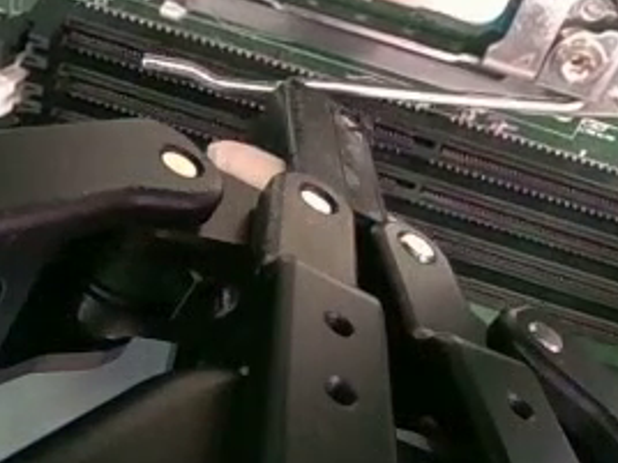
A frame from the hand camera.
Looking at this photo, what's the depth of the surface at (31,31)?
~15.4 cm
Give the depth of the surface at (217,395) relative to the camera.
~8.6 cm
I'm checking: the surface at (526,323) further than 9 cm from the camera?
yes
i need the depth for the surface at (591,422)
~11.0 cm
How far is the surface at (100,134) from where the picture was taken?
~10.5 cm
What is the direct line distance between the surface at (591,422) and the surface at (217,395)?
~4.9 cm
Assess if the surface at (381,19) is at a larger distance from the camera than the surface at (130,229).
yes
